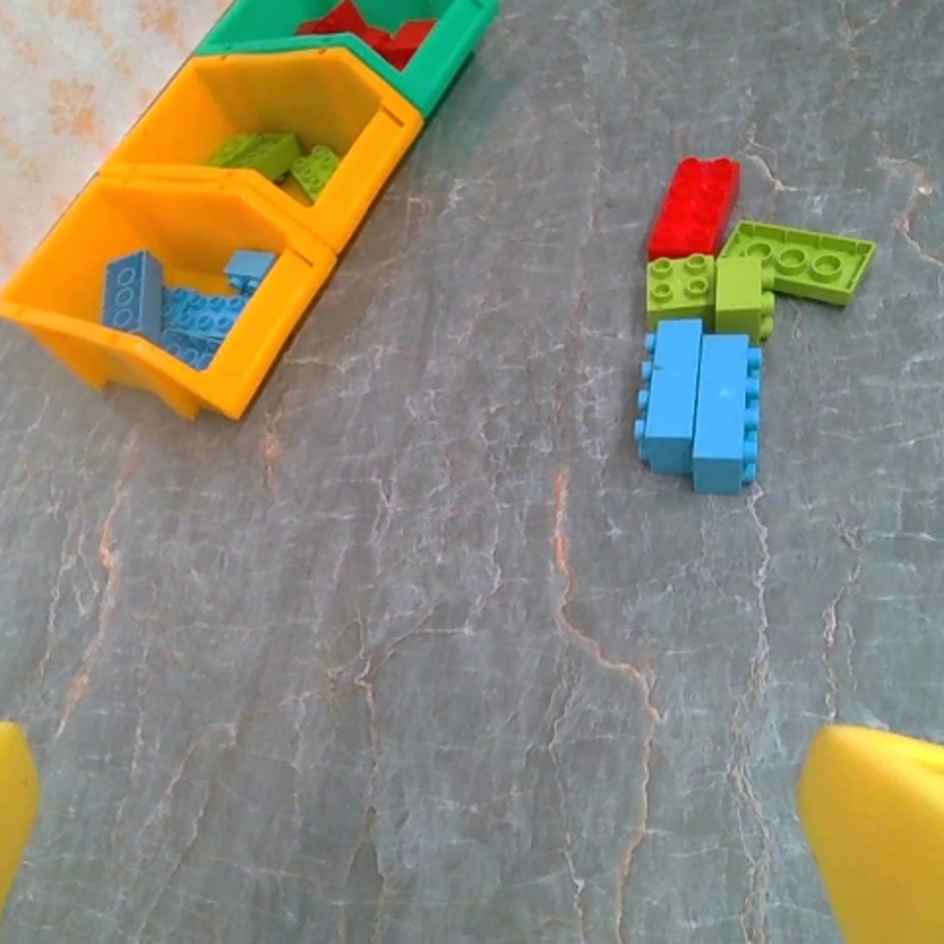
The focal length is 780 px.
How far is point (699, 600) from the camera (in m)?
0.32
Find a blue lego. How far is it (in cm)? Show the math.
Location: (726, 413)
Edges: (723, 493), (730, 334)
Size in pixels = √((730 − 723)² + (493 − 334)²) = 159 px
Actual size ≈ 7.0 cm
Distance = focal length × actual size / size in pixels = 780 × 7.0 / 159 = 34.3 cm
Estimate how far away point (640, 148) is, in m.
0.46
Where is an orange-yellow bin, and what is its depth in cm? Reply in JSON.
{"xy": [189, 225], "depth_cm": 49.5}
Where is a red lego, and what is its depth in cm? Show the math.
Location: (701, 197)
Edges: (665, 200), (726, 222)
Size in pixels = √((726 − 665)² + (222 − 200)²) = 65 px
Actual size ≈ 3.3 cm
Distance = focal length × actual size / size in pixels = 780 × 3.3 / 65 = 39.6 cm
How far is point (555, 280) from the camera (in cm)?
43.2
